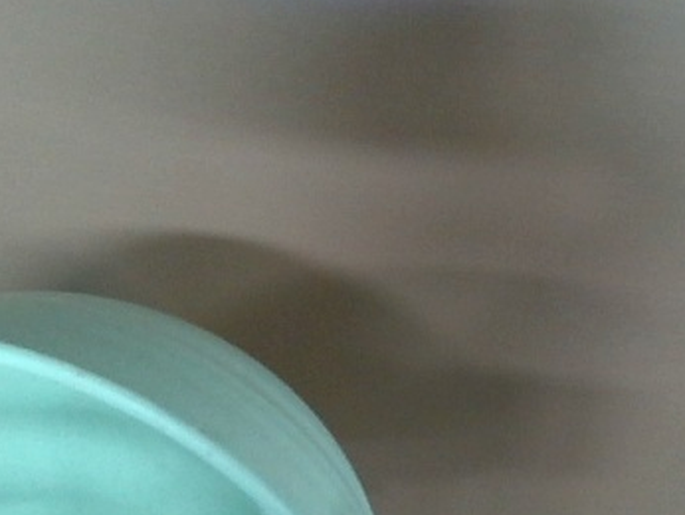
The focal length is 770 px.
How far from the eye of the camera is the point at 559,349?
0.618 feet

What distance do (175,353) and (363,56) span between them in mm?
82

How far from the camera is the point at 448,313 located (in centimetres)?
19.0

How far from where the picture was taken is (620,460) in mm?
196

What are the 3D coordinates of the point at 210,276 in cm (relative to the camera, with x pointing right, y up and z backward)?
(-3.2, -0.5, -19.7)

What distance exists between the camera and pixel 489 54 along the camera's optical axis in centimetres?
16.9

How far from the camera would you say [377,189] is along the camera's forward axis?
7.20 inches

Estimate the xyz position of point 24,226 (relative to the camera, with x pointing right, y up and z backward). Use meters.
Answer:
(-0.077, 0.007, -0.201)

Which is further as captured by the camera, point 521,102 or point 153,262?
point 153,262

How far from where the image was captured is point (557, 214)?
17.8 cm

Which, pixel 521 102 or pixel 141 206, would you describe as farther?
pixel 141 206

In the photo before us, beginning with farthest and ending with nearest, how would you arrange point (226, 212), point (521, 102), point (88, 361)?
point (226, 212) > point (521, 102) > point (88, 361)

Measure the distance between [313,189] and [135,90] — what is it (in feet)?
0.15

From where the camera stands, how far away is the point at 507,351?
191mm

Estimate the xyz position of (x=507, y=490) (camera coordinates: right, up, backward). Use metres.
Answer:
(0.046, -0.065, -0.205)

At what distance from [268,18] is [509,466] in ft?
0.42

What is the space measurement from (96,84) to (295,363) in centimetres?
8.1

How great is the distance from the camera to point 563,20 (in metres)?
0.16

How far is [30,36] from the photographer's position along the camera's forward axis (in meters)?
0.18

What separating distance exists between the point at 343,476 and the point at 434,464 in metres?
0.08

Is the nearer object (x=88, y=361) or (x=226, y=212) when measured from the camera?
(x=88, y=361)

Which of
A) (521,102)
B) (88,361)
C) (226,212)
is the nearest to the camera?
(88,361)

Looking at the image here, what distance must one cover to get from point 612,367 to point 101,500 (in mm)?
126
